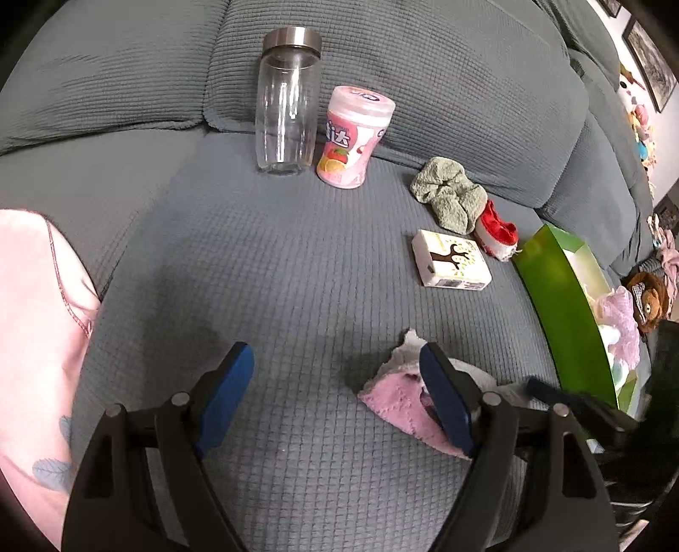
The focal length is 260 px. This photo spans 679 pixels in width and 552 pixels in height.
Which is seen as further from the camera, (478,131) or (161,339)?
(478,131)

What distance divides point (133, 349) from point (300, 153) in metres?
0.24

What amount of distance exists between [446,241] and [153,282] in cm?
25.5

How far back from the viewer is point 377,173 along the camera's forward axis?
317 mm

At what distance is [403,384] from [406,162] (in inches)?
12.32

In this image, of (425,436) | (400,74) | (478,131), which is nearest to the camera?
(425,436)

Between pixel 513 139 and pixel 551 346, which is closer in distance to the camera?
pixel 551 346

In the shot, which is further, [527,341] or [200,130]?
[200,130]

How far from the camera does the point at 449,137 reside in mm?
307

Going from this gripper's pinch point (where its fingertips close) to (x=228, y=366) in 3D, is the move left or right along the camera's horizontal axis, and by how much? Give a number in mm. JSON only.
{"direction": "left", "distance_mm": 43}

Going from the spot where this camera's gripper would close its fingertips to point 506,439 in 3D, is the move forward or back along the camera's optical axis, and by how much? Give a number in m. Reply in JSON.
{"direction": "back", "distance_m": 0.077}

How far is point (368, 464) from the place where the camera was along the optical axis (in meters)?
0.13

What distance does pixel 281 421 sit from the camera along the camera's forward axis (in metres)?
0.14

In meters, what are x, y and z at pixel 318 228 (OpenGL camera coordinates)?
(-0.018, 0.044, -0.233)

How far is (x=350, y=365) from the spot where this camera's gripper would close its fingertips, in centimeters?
4.7

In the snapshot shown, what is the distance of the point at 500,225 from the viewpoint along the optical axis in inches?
10.16

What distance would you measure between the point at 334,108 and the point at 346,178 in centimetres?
8.0

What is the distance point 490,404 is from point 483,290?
0.671ft

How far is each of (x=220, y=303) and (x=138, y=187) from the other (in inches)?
6.75

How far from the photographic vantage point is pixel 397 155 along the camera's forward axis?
1.110 feet

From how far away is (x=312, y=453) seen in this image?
131mm

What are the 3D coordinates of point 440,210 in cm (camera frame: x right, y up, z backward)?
(11.8, 7.8, -27.9)

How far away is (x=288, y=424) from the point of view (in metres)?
0.14

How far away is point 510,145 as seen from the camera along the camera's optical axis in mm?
307

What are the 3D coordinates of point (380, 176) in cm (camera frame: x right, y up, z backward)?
(5.4, 12.9, -31.5)

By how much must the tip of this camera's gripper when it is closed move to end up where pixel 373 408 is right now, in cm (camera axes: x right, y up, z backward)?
(2.2, -4.7, -1.7)

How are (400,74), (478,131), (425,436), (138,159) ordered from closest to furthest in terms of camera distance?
(425,436)
(138,159)
(400,74)
(478,131)
